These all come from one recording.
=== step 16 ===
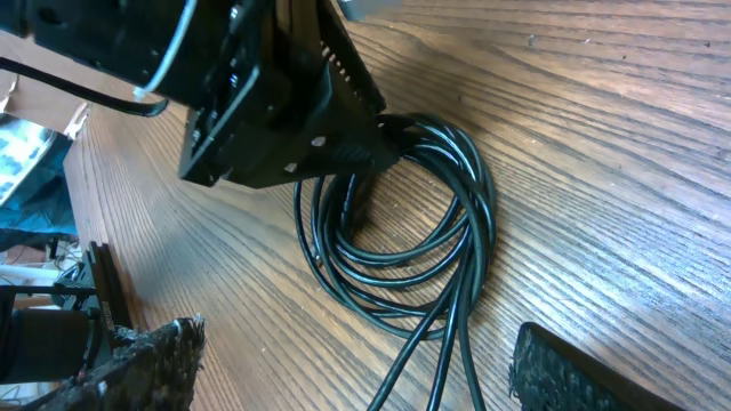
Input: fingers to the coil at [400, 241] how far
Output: Approximately 12.4 centimeters
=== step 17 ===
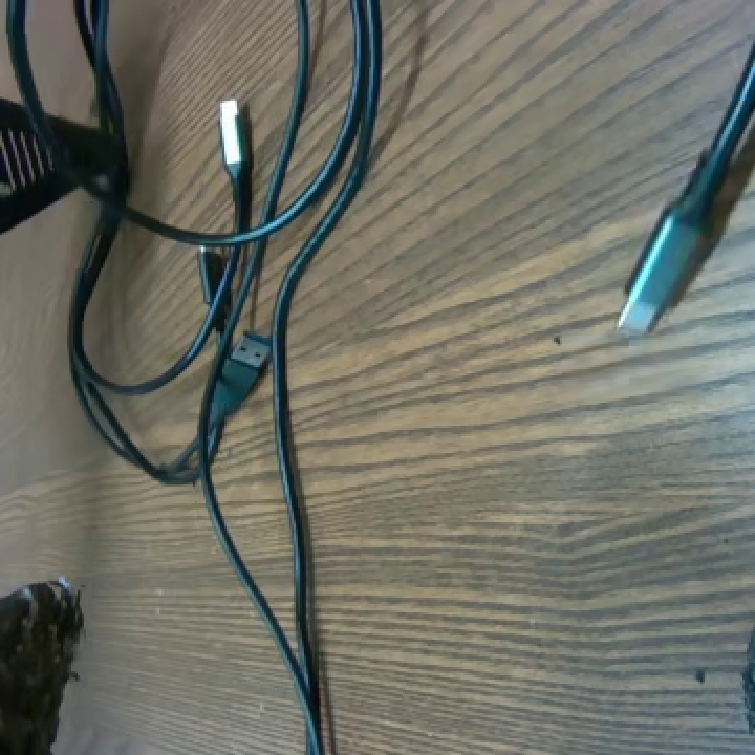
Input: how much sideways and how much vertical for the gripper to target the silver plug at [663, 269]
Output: 5.6 centimeters to the right / 2.7 centimeters up
